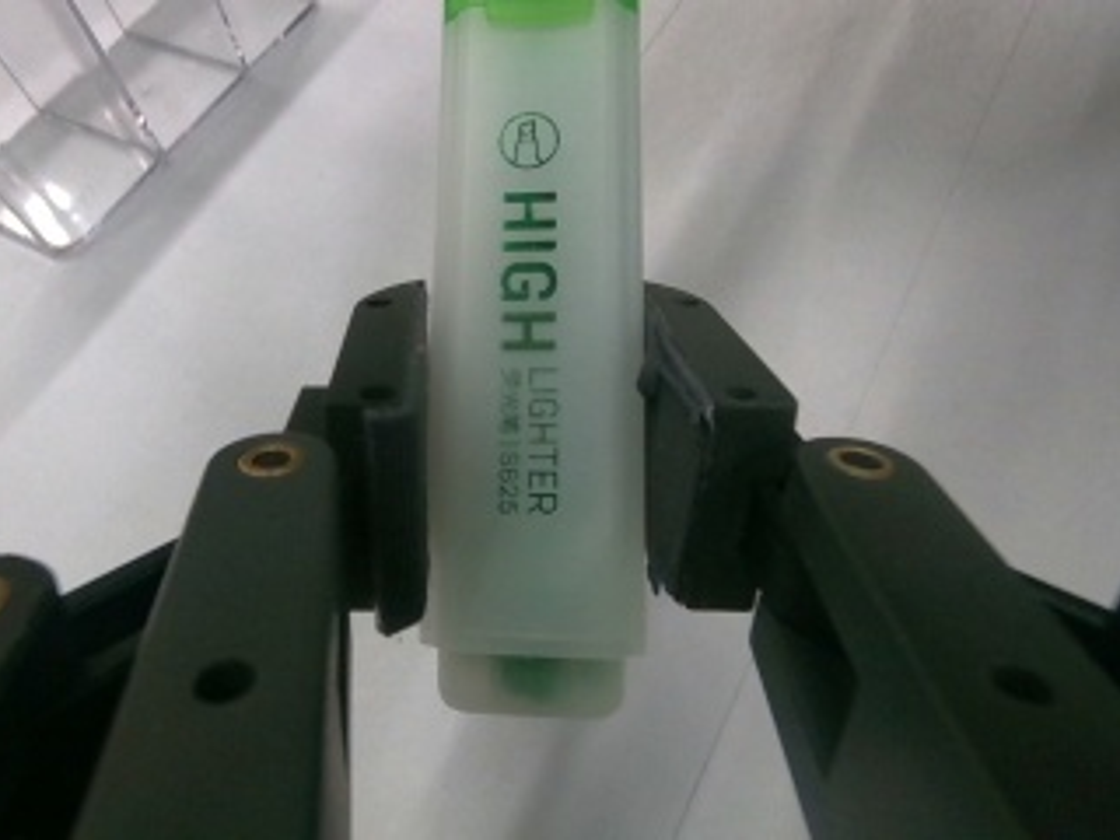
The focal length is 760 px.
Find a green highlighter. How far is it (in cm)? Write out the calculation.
Location: (537, 281)
Edges: (432, 358), (638, 358)
Size in pixels = 638 - 432 = 206 px
Actual size ≈ 2.1 cm
Distance = focal length × actual size / size in pixels = 760 × 2.1 / 206 = 7.7 cm
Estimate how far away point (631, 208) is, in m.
0.077
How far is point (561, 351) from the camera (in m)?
0.074
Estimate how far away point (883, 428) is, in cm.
15.8
